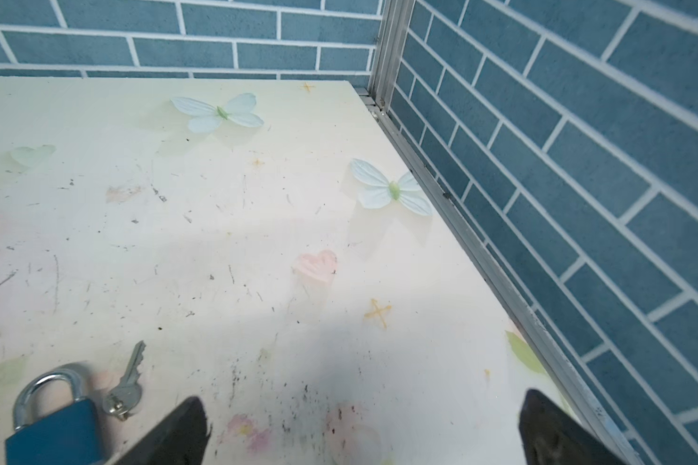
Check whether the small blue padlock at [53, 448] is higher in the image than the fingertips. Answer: no
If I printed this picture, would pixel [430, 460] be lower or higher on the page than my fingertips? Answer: lower
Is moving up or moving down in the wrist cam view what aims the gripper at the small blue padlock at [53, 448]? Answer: down
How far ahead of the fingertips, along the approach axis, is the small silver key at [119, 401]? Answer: roughly 2.8 inches
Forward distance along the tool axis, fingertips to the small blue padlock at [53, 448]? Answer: roughly 1.7 inches
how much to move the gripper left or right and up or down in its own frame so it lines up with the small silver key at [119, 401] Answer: left by 5.7 inches and down by 3.5 inches
